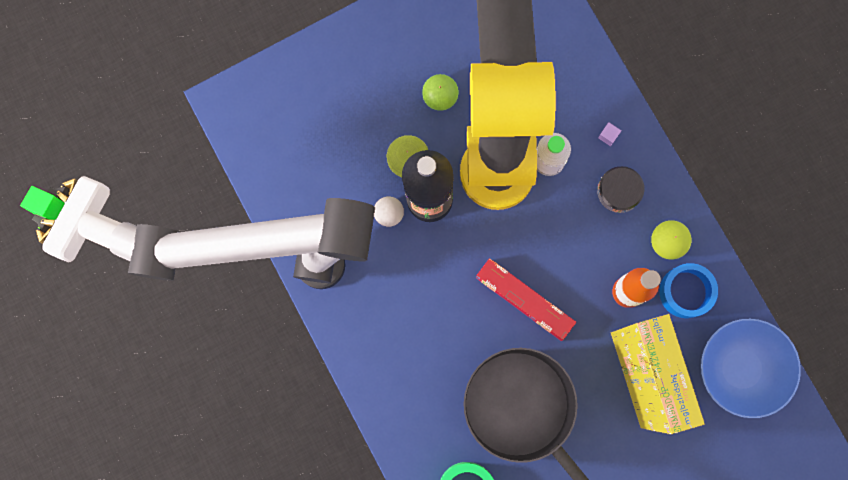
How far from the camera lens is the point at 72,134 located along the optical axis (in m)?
2.877

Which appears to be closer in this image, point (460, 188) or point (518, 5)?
point (518, 5)

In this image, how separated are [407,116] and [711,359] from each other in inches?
28.95

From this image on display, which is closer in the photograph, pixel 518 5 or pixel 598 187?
pixel 518 5

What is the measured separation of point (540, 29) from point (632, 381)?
70.4 cm

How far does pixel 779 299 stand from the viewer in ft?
9.085

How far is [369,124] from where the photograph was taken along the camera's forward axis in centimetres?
206.0

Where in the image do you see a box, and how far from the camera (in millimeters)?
(657, 376), 1705 millimeters

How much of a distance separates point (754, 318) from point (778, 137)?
0.994 meters

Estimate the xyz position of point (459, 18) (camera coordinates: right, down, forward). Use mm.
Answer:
(70, -436, 2086)

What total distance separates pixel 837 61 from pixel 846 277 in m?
0.585

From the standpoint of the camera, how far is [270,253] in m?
1.515

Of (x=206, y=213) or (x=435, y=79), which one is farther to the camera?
(x=206, y=213)

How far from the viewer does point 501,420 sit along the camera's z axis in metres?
1.971

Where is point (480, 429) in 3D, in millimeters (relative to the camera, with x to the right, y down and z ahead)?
(105, 352, 1969)

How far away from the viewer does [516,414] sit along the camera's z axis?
77.62 inches

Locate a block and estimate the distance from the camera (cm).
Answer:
(43,204), 170.2 cm

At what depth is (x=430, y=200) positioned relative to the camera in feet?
5.907

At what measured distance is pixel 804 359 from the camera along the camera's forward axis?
2746 millimetres
